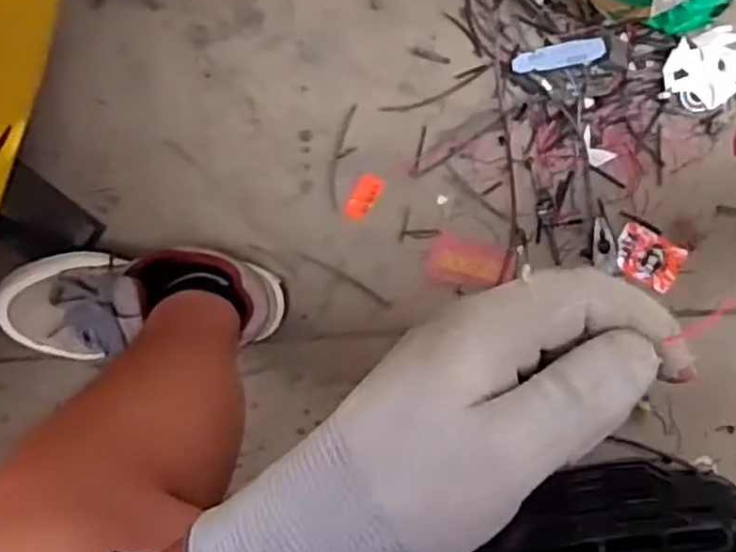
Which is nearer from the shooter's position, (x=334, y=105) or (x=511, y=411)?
(x=511, y=411)

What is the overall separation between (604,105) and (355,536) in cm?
61.7

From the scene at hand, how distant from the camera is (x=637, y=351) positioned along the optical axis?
0.219m

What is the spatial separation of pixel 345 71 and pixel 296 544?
0.611m

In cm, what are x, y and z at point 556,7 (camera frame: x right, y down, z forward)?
(19.3, -27.4, 74.6)

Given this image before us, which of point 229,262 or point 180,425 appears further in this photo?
point 229,262

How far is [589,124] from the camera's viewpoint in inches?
29.24

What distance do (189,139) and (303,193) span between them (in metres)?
0.133

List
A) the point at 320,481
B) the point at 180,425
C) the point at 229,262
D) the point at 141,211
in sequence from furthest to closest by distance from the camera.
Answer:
the point at 141,211 → the point at 229,262 → the point at 180,425 → the point at 320,481

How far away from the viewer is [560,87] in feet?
2.424

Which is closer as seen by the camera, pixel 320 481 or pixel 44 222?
pixel 320 481

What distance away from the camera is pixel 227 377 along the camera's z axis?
0.610 meters

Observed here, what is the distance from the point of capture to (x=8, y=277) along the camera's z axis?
0.776 meters

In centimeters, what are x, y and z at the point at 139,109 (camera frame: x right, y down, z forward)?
(-23.5, -17.4, 82.5)

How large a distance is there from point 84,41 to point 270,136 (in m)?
0.212

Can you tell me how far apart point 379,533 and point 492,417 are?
0.047 m

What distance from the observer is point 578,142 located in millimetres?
745

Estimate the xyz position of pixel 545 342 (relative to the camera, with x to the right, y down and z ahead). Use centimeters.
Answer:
(5.6, 2.1, 23.3)

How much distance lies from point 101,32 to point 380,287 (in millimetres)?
392

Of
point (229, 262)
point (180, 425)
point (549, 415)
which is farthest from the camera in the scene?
point (229, 262)

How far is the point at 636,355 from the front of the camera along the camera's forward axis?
21.9 cm

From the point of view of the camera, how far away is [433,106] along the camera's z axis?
0.772 m

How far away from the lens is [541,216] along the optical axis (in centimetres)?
76.2
